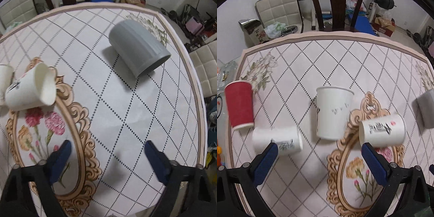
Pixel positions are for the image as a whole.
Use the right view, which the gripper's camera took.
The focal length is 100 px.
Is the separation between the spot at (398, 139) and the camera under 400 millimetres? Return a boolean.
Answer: true
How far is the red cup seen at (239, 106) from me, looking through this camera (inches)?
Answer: 6.8
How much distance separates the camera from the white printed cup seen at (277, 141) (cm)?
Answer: 15.8
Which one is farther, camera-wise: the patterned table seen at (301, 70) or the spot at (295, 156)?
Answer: patterned table seen at (301, 70)
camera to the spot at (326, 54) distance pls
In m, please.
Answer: 0.264
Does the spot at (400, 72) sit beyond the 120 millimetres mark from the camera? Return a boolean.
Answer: true
